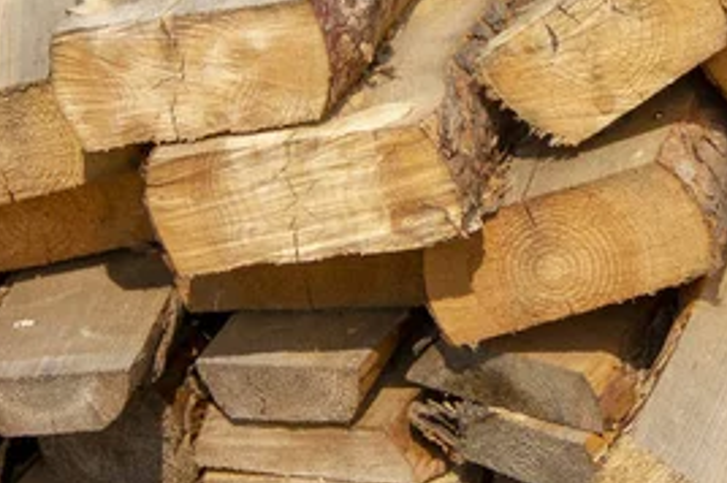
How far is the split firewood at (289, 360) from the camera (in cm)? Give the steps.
Edges: (195, 363), (390, 361)
Real size ≈ 35.1 cm
Size in the image = sqrt((390 - 195)^2 + (363 - 361)^2) = 195 px
Focal length ≈ 1990 px
Depth = focal length * real size / size in the image = 1990 * 35.1 / 195 = 358.2 cm
